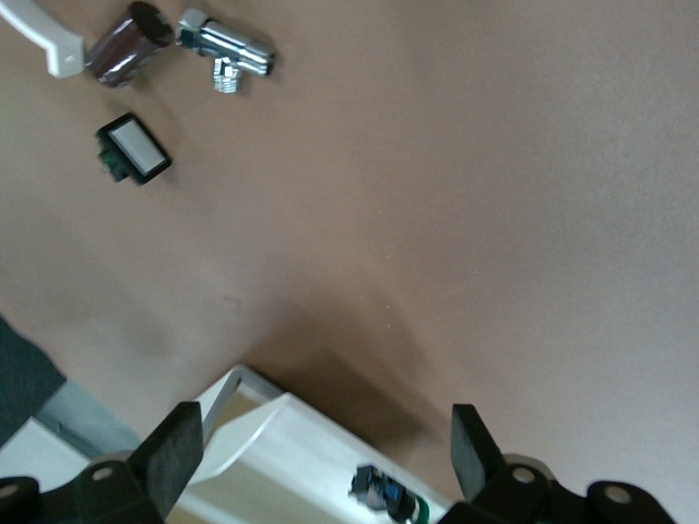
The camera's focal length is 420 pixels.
What distance is the brown cylinder at (x=127, y=46) from the camera at? A rough figure will do.
0.27 m
How far does the camera sit from pixel (x=332, y=349)? A rough figure will do.
0.46 m
Would pixel (x=542, y=484) be farther from the viewpoint than pixel (x=407, y=23)? (yes/no)
no
